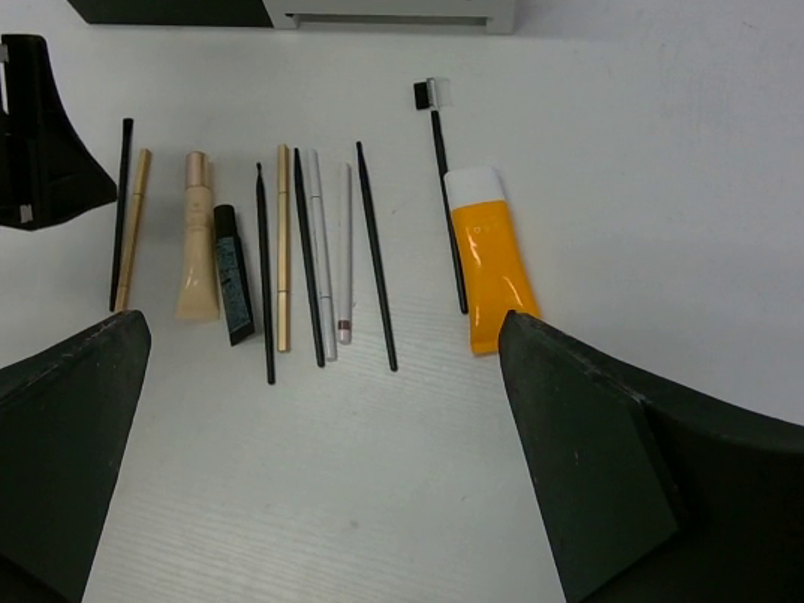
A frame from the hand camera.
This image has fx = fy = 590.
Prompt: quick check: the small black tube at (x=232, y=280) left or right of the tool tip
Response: left

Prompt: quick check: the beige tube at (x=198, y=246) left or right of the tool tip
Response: left

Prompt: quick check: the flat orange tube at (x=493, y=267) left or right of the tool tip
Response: right

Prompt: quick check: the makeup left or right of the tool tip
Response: left

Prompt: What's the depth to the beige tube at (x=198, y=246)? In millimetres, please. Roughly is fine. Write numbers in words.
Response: four hundred nine millimetres

